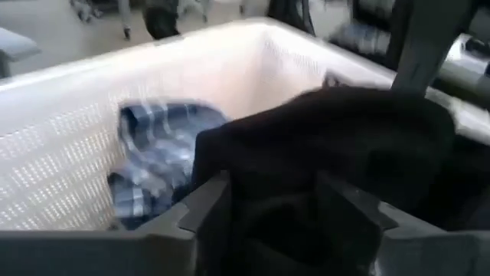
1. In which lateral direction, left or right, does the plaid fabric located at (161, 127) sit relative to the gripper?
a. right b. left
b
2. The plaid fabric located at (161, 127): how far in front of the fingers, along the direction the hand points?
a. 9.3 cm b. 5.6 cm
a
